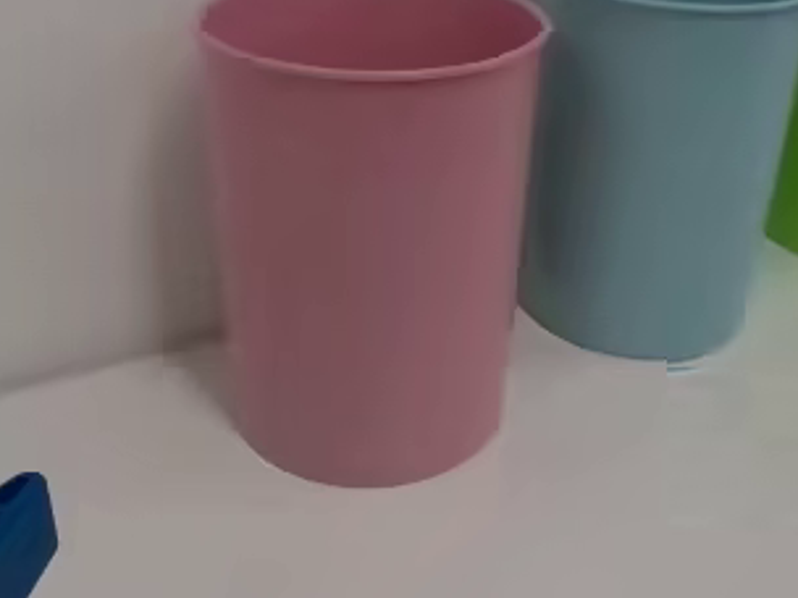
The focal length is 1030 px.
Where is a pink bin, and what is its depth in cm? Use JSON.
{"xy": [371, 179], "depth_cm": 43.9}
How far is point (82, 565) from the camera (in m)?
0.469
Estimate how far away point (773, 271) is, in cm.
72.9
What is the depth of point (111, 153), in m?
0.556
